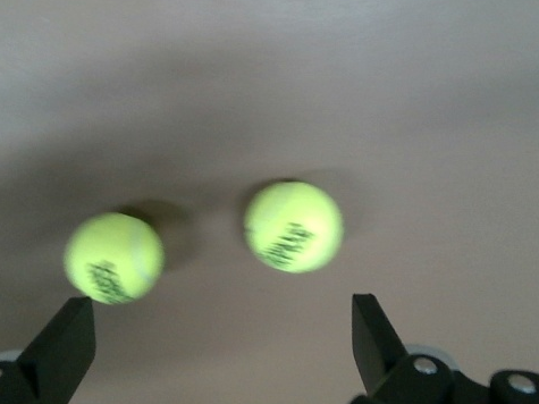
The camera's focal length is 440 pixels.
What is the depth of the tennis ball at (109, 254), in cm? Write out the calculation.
Real span ≈ 7.4 cm
Edges: (74, 232), (155, 283)
Apparent span = sqrt((155 - 74)^2 + (283 - 232)^2) = 96 px
Depth = focal length * real span / apparent span = 440 * 7.4 / 96 = 33.9 cm
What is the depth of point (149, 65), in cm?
34.0
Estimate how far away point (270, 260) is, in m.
0.324
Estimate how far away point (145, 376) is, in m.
0.419
